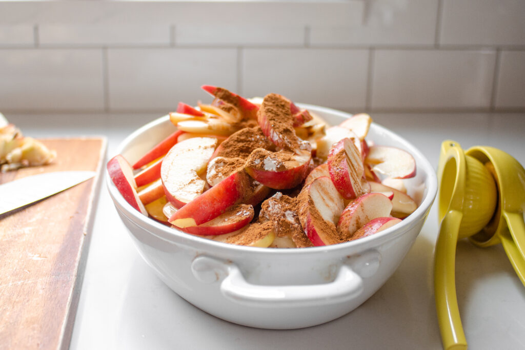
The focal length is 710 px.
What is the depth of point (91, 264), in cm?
63.7
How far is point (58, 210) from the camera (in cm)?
70.7
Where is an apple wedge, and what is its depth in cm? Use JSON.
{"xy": [214, 201], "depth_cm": 54.9}
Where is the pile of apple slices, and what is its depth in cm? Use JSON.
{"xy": [266, 176], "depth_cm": 55.5}
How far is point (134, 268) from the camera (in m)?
0.628
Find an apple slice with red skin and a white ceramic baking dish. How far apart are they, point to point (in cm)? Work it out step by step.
Apple slice with red skin: at (224, 222), depth ≈ 54.7 cm
White ceramic baking dish: at (274, 270), depth ≈ 49.1 cm
Gap across the image ≈ 4.8 cm
Depth gap = 54.7 - 49.1 = 5.6 cm
Distance = √(gap across the image² + depth gap²) = √(4.8² + 5.6²) = 7.4 cm
